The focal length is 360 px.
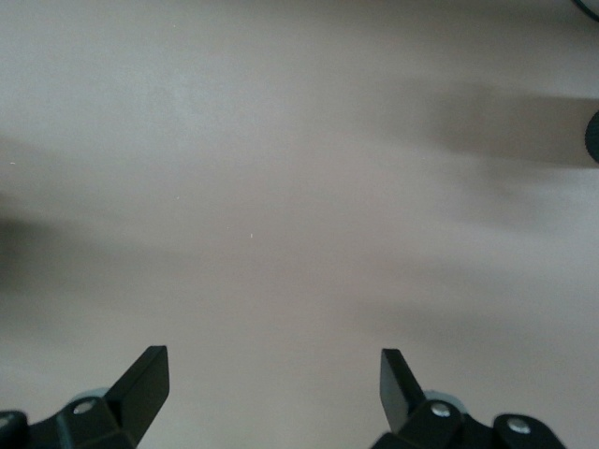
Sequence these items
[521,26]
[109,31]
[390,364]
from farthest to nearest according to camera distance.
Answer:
[109,31], [521,26], [390,364]

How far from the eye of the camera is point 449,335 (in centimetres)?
57.4

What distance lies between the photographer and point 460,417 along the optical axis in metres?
0.101

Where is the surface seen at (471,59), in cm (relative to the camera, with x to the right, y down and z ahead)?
(24.1, -23.7, 51.0)

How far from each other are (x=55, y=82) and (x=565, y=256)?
82.6cm

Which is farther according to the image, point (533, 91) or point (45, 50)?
point (45, 50)

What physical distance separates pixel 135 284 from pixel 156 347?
1.651 ft

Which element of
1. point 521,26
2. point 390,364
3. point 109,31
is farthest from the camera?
point 109,31

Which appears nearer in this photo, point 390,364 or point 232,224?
point 390,364

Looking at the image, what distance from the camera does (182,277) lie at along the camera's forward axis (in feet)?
1.939

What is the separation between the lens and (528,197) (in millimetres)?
533

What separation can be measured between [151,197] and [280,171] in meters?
0.211

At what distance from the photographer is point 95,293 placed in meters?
0.606

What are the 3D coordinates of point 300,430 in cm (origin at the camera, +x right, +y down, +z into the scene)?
(-0.2, 35.3, 61.9)

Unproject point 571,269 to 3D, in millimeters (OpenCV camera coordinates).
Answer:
(410, 67, 545)

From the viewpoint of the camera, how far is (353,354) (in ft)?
1.938

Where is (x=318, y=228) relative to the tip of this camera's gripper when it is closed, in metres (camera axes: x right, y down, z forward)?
(0.037, -0.055, 0.399)

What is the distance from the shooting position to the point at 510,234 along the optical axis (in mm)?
543

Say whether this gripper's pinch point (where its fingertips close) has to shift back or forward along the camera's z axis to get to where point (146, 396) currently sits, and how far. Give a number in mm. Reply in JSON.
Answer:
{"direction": "back", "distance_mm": 35}

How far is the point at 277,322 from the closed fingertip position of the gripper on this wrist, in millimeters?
439

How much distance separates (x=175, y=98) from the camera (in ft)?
1.796

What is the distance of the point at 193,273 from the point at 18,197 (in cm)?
31.5

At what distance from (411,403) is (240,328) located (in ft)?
1.693

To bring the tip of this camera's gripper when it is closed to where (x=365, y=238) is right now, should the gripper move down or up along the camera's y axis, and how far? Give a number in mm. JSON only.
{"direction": "up", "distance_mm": 41}

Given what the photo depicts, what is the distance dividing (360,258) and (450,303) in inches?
6.24

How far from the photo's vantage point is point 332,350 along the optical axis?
0.592m
